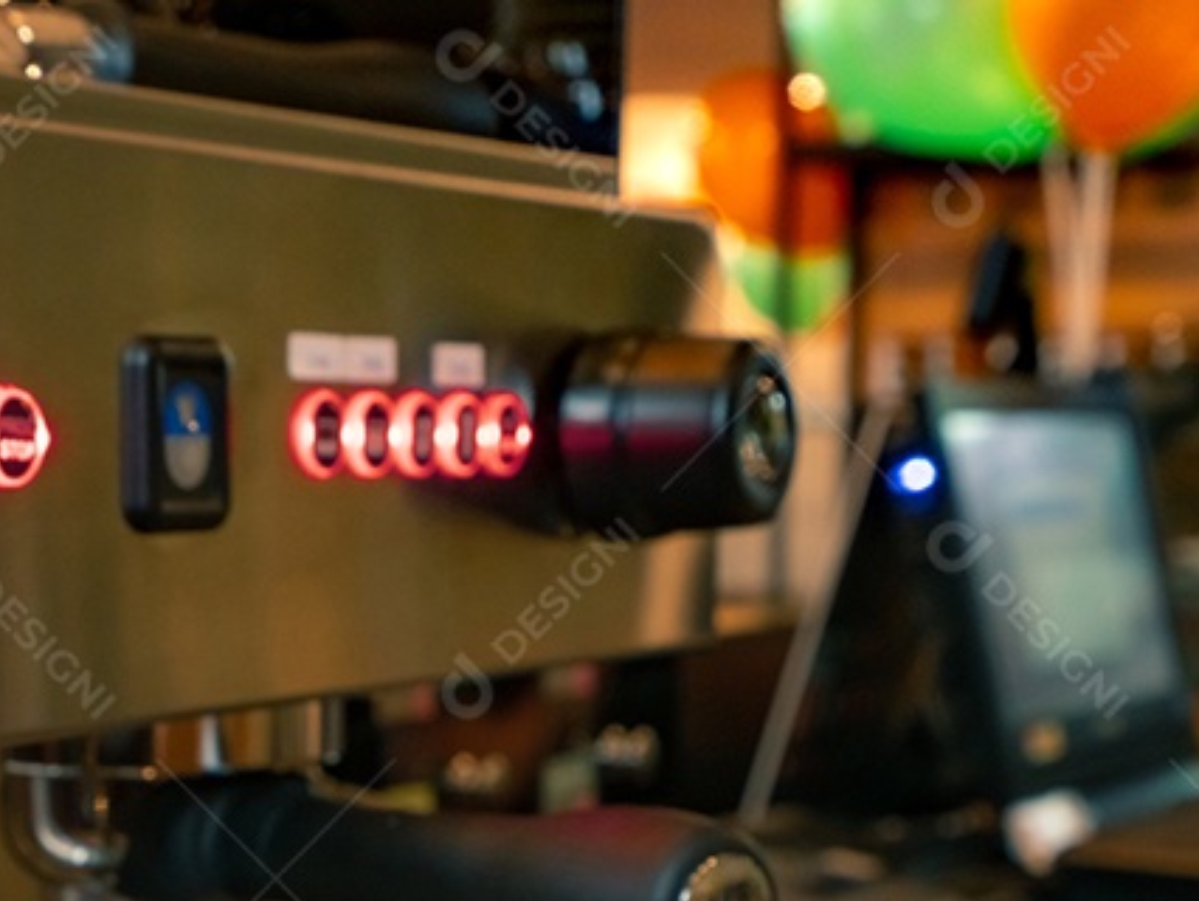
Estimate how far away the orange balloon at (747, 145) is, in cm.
403.1
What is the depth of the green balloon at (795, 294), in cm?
515.6
